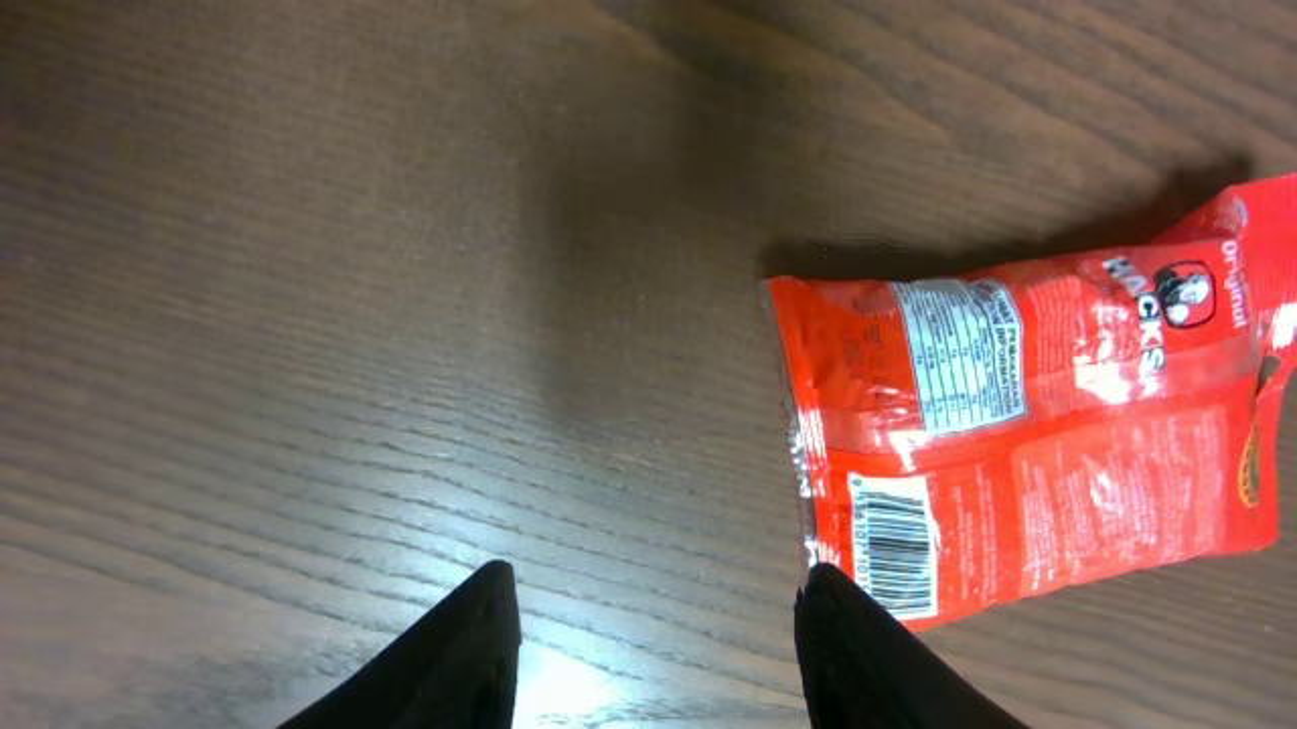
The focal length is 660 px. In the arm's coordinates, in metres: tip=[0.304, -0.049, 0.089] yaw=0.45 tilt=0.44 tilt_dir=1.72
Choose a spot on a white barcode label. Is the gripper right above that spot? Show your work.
White barcode label: at (894, 527)
Going straight down, the gripper lands at: (603, 467)
Gap right in the image ≈ 0.076 m
Gap up in the image ≈ -0.012 m
Image right, in the arm's axes = (cos(yaw), sin(yaw)) = (cos(0.45), sin(0.45)) = (0.900, 0.435)
Image up, in the arm's axes = (-sin(yaw), cos(yaw)) = (-0.435, 0.900)
Move = gap right × image right + gap up × image up = 0.076 × (0.900, 0.435) + (-0.012) × (-0.435, 0.900) = (0.074, 0.022) m
New position = tip + move = (0.304, -0.049) + (0.074, 0.022) = (0.378, -0.027) m
Length of the move = √(0.074² + 0.022²) = 0.077 m
Lined up (within 0.02 m)? 0.077 ≥ 0.02, so no
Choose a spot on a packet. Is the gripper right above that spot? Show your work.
Packet: at (1038, 397)
Going straight down, the gripper lands at: (603, 467)
Gap right in the image ≈ 0.114 m
Gap up in the image ≈ 0.023 m
Image right, in the arm's axes = (cos(yaw), sin(yaw)) = (cos(0.45), sin(0.45)) = (0.900, 0.435)
Image up, in the arm's axes = (-sin(yaw), cos(yaw)) = (-0.435, 0.900)
Move = gap right × image right + gap up × image up = 0.114 × (0.900, 0.435) + 0.023 × (-0.435, 0.900) = (0.093, 0.070) m
New position = tip + move = (0.304, -0.049) + (0.093, 0.070) = (0.397, 0.021) m
Length of the move = √(0.093² + 0.070²) = 0.116 m
Lined up (within 0.02 m)? 0.116 ≥ 0.02, so no
